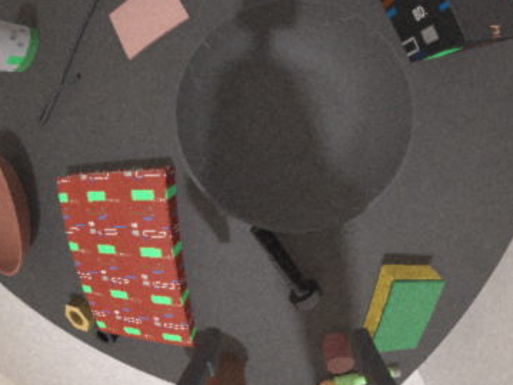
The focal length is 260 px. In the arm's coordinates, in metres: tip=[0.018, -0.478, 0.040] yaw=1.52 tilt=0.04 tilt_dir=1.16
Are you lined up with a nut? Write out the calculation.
Nut: pixel (103, 338)
Going straight down, the gripper lands at: (283, 267)
Error right in the image: about -0.241 m
Error up in the image: about -0.108 m
Image right, in the arm's axes = (cos(yaw), sin(yaw)) = (cos(1.52), sin(1.52)) = (0.051, 0.999)
Image up, in the arm's axes = (-sin(yaw), cos(yaw)) = (-0.999, 0.051)
Move = error right * image right + error up * image up = -0.241 * (0.051, 0.999) + (-0.108) * (-0.999, 0.051) = (0.096, -0.246) m
Goal = tip + move = (0.018, -0.478) + (0.096, -0.246) = (0.114, -0.724) m
Distance to move = sqrt(0.096^2 + (-0.246)^2) = 0.264 m
Lined up (within 0.02 m)? 0.264 >= 0.02, so no
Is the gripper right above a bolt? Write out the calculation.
Bolt: pixel (289, 271)
Going straight down, the gripper lands at: (283, 267)
Error right in the image: about 0.005 m
Error up in the image: about 0.009 m
Image right, in the arm's axes = (cos(yaw), sin(yaw)) = (cos(1.52), sin(1.52)) = (0.051, 0.999)
Image up, in the arm's axes = (-sin(yaw), cos(yaw)) = (-0.999, 0.051)
Move = error right * image right + error up * image up = 0.005 * (0.051, 0.999) + 0.009 * (-0.999, 0.051) = (-0.009, 0.005) m
Goal = tip + move = (0.018, -0.478) + (-0.009, 0.005) = (0.009, -0.473) m
Distance to move = sqrt((-0.009)^2 + 0.005^2) = 0.010 m
Lined up (within 0.02 m)? 0.010 < 0.02, so yes
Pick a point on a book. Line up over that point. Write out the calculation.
Book: pixel (130, 252)
Going straight down, the gripper lands at: (283, 267)
Error right in the image: about -0.140 m
Error up in the image: about 0.026 m
Image right, in the arm's axes = (cos(yaw), sin(yaw)) = (cos(1.52), sin(1.52)) = (0.051, 0.999)
Image up, in the arm's axes = (-sin(yaw), cos(yaw)) = (-0.999, 0.051)
Move = error right * image right + error up * image up = -0.140 * (0.051, 0.999) + 0.026 * (-0.999, 0.051) = (-0.033, -0.139) m
Goal = tip + move = (0.018, -0.478) + (-0.033, -0.139) = (-0.015, -0.617) m
Distance to move = sqrt((-0.033)^2 + (-0.139)^2) = 0.143 m
Lined up to begin with (within 0.02 m)? 0.143 >= 0.02, so no
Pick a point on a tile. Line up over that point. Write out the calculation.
Tile: pixel (147, 16)
Going straight down, the gripper lands at: (283, 267)
Error right in the image: about -0.118 m
Error up in the image: about 0.236 m
Image right, in the arm's axes = (cos(yaw), sin(yaw)) = (cos(1.52), sin(1.52)) = (0.051, 0.999)
Image up, in the arm's axes = (-sin(yaw), cos(yaw)) = (-0.999, 0.051)
Move = error right * image right + error up * image up = -0.118 * (0.051, 0.999) + 0.236 * (-0.999, 0.051) = (-0.242, -0.106) m
Goal = tip + move = (0.018, -0.478) + (-0.242, -0.106) = (-0.224, -0.584) m
Distance to move = sqrt((-0.242)^2 + (-0.106)^2) = 0.264 m
Lined up to begin with (within 0.02 m)? 0.264 >= 0.02, so no
